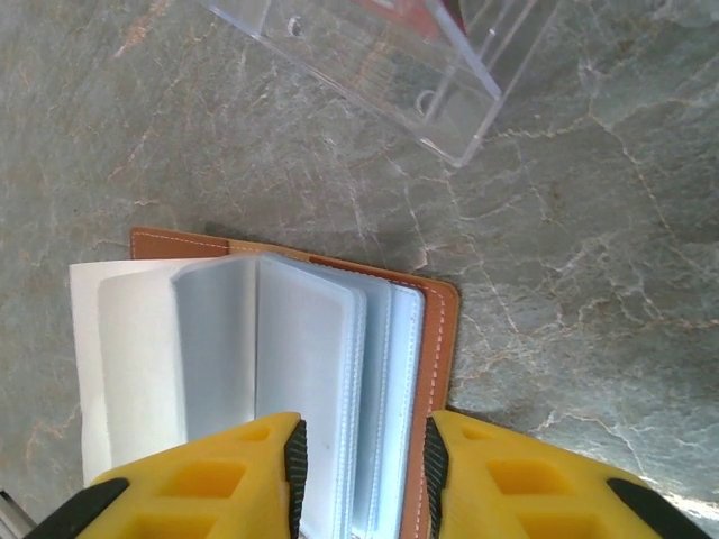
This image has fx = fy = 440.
Is the camera closer to the surface at [276, 503] than to the surface at [489, 377]? (Y/N)

Y.

Compute the depth of the surface at [578, 19] in camera coordinates.

4.1 in.

Compute the depth of the surface at [500, 411] in camera coordinates.

5.1 in.

Tell me how far into the scene the surface at [231, 265] sits, measured from the camera.

6.0 in.

Depth to the surface at [382, 506], please.

5.9 in.

Tell me how far into the scene the surface at [416, 456] sits, measured from the camera.

5.6 in.

how far is it the surface at [382, 506] to the surface at [416, 456]

0.9 in.

Determine the distance from the surface at [489, 377] to the surface at [578, 19].

3.8 in.

